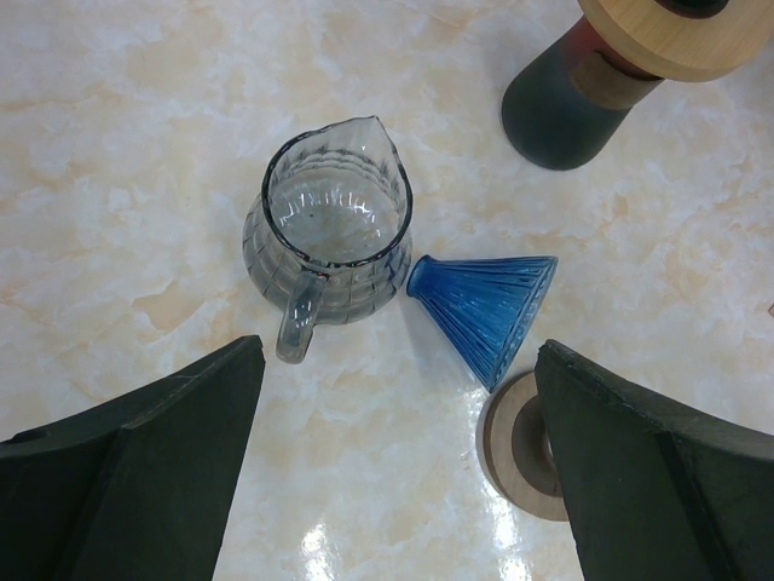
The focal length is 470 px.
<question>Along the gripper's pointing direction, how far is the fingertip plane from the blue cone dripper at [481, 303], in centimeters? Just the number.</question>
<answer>9.5</answer>
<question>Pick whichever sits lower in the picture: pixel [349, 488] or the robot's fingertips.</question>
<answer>pixel [349, 488]</answer>
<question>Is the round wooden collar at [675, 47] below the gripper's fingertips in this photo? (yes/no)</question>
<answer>no</answer>
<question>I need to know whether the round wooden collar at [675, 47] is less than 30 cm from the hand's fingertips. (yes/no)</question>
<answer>yes</answer>
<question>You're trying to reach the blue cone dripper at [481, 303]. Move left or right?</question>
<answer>right</answer>
